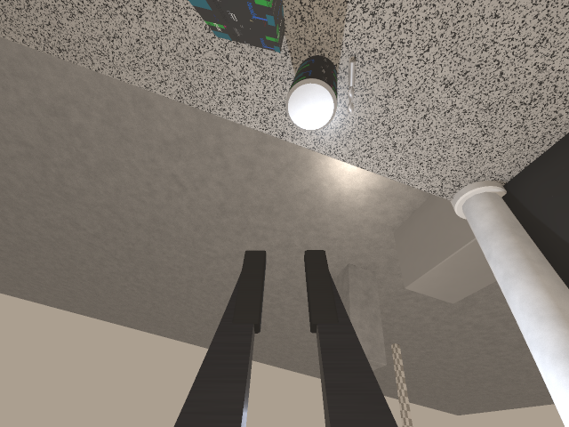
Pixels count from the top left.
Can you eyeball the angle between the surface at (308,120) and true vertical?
90 deg.
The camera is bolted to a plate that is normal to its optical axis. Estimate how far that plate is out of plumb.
45 deg.
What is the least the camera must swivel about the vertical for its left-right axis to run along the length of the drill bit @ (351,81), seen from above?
82 deg.
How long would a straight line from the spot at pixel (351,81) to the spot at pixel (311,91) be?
0.127 m.
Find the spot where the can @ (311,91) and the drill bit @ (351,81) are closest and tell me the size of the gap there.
0.017 m.
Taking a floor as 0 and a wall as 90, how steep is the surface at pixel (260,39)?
61 deg.
